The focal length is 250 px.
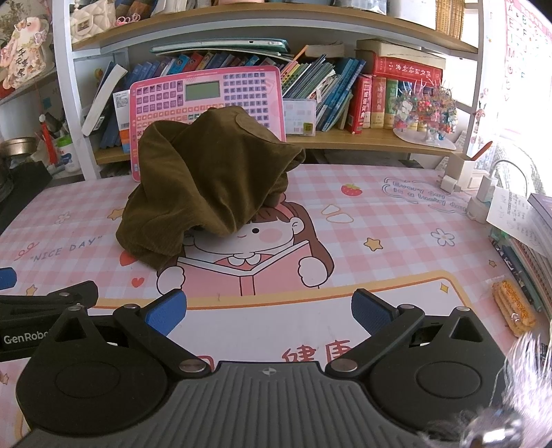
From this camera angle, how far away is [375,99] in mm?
551

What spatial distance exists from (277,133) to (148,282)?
35.9 centimetres

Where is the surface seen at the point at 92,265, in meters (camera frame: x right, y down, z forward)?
(-0.236, 0.049, 0.289)

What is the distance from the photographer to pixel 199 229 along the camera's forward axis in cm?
34.5

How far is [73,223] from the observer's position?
14.55 inches

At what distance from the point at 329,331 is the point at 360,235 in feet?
0.507

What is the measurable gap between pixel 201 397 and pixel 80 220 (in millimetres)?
464

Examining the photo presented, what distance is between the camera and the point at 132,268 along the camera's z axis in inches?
11.36

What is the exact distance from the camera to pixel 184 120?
1.485ft

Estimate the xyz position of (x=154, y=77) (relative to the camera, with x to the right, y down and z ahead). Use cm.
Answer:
(-24.9, -33.9, 46.0)

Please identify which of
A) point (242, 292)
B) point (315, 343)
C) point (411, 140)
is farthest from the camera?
point (411, 140)

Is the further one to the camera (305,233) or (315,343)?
(305,233)

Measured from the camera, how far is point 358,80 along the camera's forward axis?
474mm

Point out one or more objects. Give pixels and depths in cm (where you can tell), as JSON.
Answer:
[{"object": "snack packet", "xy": [514, 307]}, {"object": "mat", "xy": [380, 220], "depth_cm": 35.5}]

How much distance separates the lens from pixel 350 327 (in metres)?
0.224

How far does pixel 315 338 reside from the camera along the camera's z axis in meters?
0.218

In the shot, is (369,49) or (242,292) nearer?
(242,292)

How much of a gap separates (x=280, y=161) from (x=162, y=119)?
289 millimetres
